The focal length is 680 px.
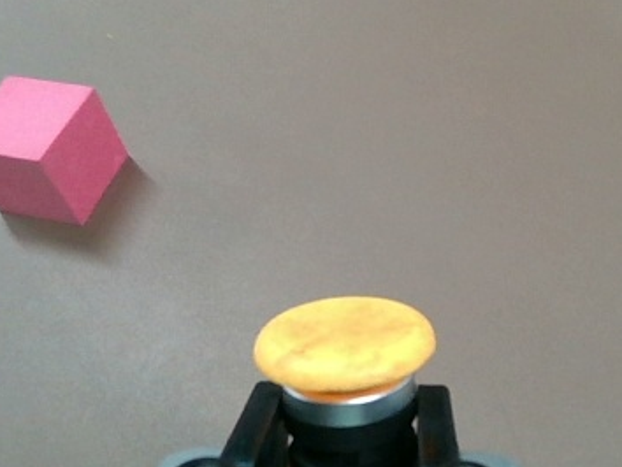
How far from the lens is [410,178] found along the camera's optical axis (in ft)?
1.33

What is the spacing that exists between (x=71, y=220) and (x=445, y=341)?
0.23m

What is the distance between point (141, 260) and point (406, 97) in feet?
0.65

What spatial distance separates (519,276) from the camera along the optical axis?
0.35 meters

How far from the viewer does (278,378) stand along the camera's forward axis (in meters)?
0.14

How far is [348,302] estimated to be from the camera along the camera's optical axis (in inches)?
6.04

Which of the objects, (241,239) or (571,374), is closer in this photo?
(571,374)

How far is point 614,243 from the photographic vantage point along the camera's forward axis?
0.36 meters

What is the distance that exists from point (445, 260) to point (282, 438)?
229 millimetres

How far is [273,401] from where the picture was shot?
15.4 centimetres

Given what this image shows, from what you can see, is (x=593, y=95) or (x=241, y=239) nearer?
(x=241, y=239)

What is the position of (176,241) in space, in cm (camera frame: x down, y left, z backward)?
(0.4, 7.6, -40.4)

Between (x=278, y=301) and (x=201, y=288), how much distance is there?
4.4cm

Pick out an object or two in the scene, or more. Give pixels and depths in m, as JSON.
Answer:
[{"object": "round orange cap", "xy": [347, 344], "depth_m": 0.137}, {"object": "pink cube", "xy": [41, 148], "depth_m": 0.379}]

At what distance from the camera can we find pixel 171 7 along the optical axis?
546 mm

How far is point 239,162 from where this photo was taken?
1.424 ft

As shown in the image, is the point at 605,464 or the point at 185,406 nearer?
the point at 605,464

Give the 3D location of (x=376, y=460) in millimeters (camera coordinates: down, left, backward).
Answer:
(46, -14, -141)
